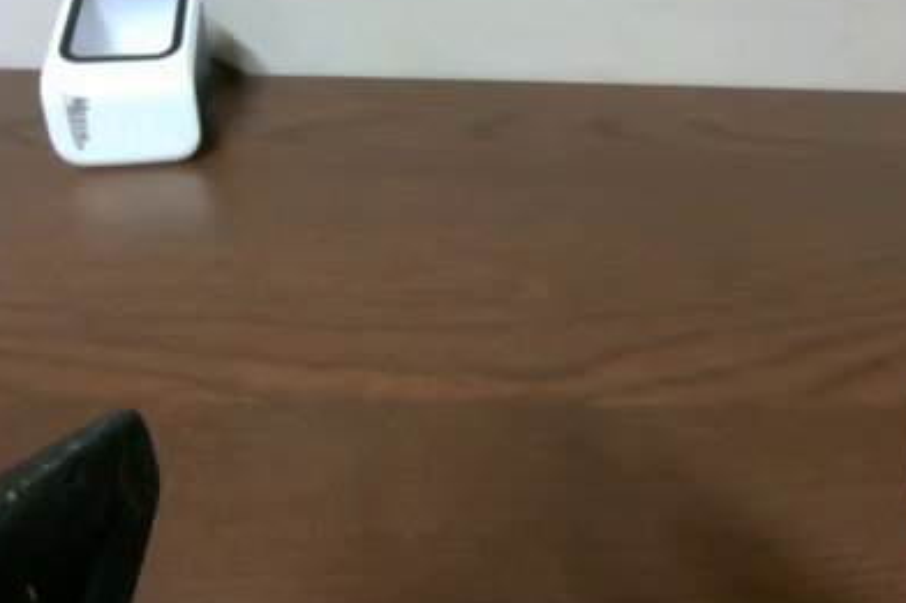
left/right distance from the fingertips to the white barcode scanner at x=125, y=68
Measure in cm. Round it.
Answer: That's 24 cm to the left.
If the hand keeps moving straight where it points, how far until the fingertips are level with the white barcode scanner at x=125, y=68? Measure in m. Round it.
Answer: Around 0.37 m forward.
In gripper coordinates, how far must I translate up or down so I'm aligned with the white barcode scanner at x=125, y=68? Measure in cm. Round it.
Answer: You'd move 5 cm down.
